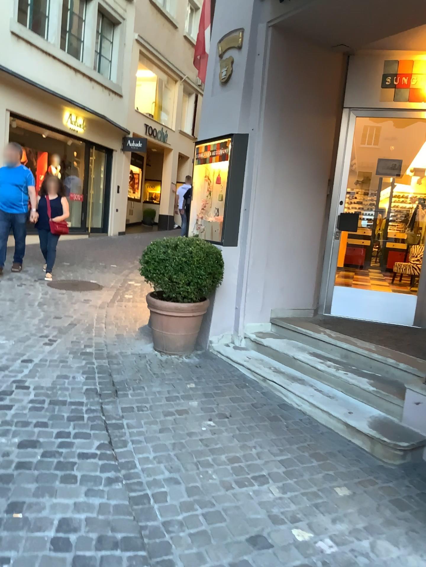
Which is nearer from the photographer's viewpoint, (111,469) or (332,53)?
(111,469)

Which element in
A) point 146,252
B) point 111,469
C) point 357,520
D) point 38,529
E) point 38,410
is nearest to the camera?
point 38,529

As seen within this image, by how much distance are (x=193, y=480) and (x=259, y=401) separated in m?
1.11

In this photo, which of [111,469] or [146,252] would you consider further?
[146,252]

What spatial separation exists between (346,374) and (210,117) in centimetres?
265

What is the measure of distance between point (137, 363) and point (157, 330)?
39 centimetres

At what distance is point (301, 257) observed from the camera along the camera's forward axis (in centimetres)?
454

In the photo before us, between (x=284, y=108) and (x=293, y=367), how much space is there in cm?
223

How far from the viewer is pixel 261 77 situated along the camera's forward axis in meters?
4.01

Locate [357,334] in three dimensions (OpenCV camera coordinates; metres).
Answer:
(1.23, 0.48, 4.00)

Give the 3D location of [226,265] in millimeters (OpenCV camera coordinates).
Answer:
(126, -103, 4230)

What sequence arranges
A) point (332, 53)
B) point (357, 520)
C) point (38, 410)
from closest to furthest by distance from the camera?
point (357, 520) < point (38, 410) < point (332, 53)

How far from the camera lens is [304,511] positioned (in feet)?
6.92

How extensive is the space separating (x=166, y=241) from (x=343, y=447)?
2.15 metres

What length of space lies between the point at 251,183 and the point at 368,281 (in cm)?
171

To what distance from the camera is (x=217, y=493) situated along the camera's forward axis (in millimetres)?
2176

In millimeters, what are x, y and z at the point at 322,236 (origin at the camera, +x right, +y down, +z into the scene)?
(1084, -399, 4684)

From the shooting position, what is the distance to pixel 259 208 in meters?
4.15

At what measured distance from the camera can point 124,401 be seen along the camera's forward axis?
10.0ft

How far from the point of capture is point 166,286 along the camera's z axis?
12.8 feet

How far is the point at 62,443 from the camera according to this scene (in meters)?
2.45

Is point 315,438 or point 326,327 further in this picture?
point 326,327

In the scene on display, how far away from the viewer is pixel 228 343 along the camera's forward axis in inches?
166
